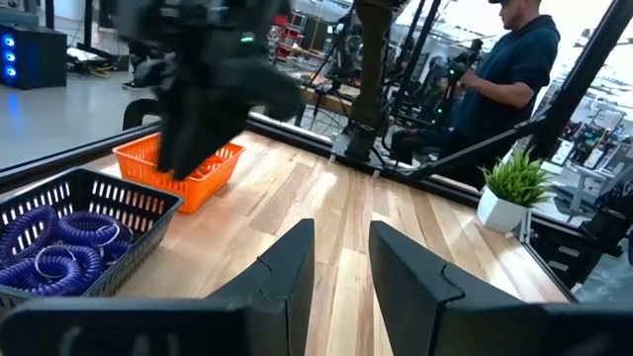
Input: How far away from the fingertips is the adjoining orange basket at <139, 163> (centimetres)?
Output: 34.0 cm
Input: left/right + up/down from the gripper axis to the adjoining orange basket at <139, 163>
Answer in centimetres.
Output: 21.9 cm to the left, then 5.1 cm down
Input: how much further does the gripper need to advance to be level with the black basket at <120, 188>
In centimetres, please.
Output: 20.7 cm
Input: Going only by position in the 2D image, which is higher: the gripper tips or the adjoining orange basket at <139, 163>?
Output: the adjoining orange basket at <139, 163>
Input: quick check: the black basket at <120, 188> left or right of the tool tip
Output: left
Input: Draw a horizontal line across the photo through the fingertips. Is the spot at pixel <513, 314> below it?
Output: yes
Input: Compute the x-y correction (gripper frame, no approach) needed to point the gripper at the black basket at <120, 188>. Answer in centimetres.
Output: 21.5 cm to the left, then 6.3 cm down
